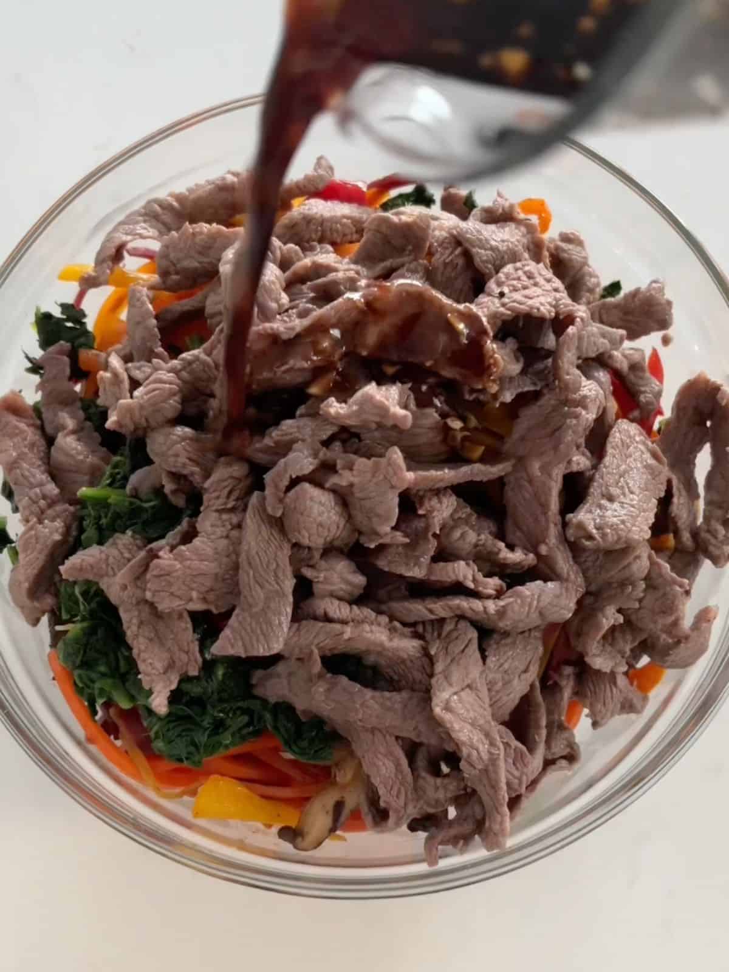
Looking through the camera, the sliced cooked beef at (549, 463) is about 15.6 inches away.
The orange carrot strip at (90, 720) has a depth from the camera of 17.3 inches.
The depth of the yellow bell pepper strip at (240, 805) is 17.0 inches.
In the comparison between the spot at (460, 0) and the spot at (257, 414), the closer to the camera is the spot at (460, 0).
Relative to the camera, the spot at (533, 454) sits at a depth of 15.7 inches.
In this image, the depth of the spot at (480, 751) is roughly 15.4 inches.
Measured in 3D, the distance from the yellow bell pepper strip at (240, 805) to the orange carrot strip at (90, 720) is 2.2 inches.
